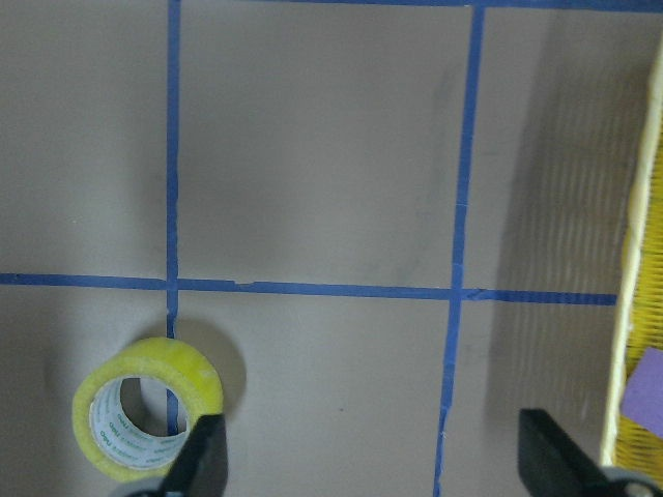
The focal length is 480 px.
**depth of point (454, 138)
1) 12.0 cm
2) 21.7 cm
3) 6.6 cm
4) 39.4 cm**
4) 39.4 cm

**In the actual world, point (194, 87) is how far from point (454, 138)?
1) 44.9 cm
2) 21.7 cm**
2) 21.7 cm

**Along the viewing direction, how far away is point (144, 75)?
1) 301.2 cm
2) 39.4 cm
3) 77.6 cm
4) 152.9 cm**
2) 39.4 cm

